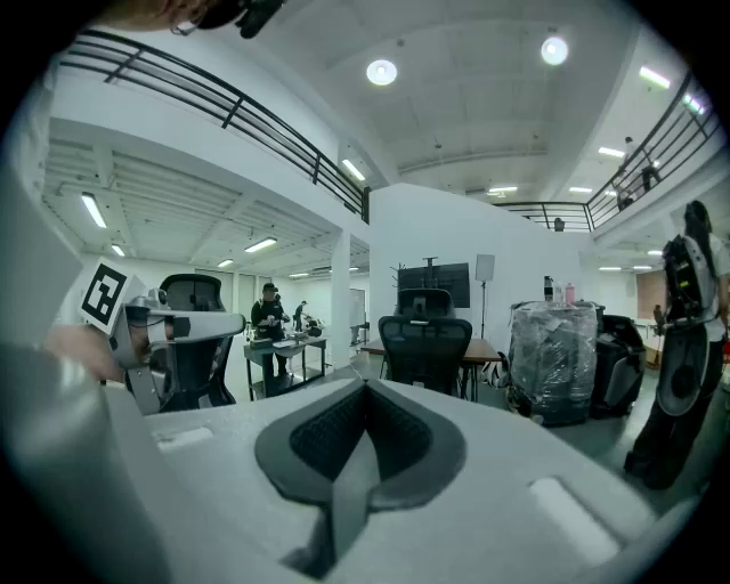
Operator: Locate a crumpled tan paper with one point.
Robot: crumpled tan paper not visible
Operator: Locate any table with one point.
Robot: 484,350
